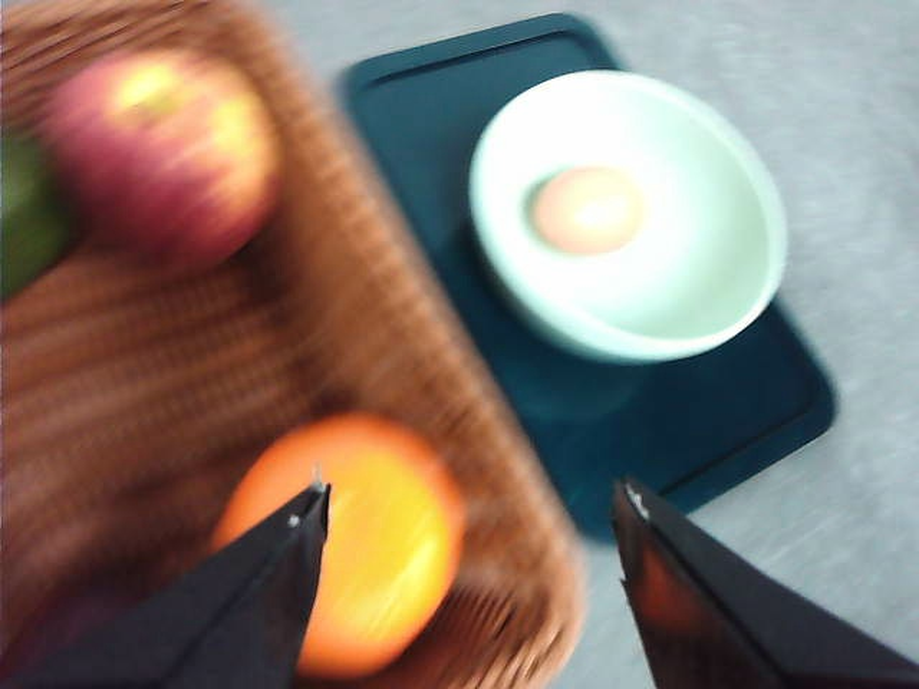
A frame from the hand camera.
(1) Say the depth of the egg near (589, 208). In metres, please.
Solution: around 0.331 metres
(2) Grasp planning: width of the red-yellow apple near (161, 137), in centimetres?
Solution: around 7.8 centimetres
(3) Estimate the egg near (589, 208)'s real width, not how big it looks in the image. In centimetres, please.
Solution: around 6.1 centimetres
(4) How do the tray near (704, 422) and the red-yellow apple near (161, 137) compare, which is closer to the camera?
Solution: the red-yellow apple
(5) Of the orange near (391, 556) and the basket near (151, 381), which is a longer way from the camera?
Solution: the basket
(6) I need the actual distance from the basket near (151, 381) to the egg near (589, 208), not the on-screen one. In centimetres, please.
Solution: around 21.5 centimetres
